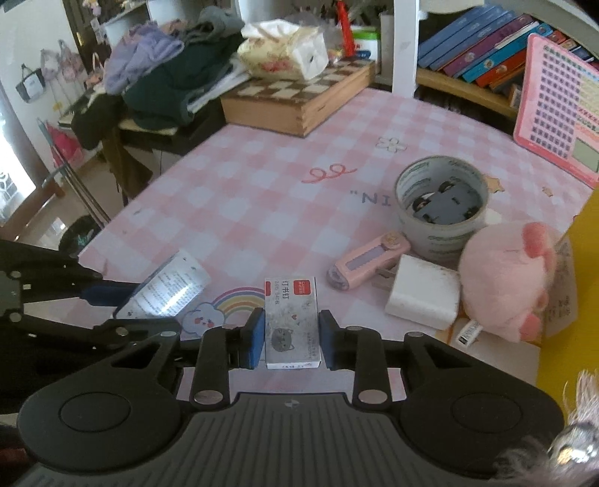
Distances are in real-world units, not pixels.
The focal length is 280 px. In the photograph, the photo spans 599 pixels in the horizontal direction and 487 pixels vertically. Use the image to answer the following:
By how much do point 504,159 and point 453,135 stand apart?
86 mm

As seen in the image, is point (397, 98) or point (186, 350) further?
point (397, 98)

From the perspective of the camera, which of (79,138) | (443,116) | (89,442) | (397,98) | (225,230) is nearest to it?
(89,442)

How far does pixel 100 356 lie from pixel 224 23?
1.872 ft

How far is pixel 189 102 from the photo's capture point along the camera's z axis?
384 millimetres

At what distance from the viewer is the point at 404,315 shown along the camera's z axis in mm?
187

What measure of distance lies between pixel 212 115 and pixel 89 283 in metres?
0.343

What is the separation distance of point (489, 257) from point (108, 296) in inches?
9.91

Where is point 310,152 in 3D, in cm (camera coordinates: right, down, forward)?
(2.7, -12.0, 33.1)

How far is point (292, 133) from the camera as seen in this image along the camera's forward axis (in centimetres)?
35.6

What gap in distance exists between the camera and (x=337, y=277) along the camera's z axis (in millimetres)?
211

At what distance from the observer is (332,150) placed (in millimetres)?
331

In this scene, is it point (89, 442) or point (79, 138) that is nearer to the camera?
point (89, 442)

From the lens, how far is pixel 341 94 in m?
0.384

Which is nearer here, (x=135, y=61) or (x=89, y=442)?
(x=89, y=442)

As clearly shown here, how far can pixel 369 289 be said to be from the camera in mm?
213

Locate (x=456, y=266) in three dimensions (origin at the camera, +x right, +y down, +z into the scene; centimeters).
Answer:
(14.3, 1.4, 20.9)

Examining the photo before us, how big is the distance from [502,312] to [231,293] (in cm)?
20.4

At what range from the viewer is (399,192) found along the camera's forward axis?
0.728ft

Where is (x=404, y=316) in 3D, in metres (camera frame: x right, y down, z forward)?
(0.084, 0.048, 0.188)

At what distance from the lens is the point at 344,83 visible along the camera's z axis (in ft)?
1.254

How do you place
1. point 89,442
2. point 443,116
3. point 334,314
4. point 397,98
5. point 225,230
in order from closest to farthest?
point 89,442, point 334,314, point 225,230, point 443,116, point 397,98

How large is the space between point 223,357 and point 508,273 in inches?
6.64
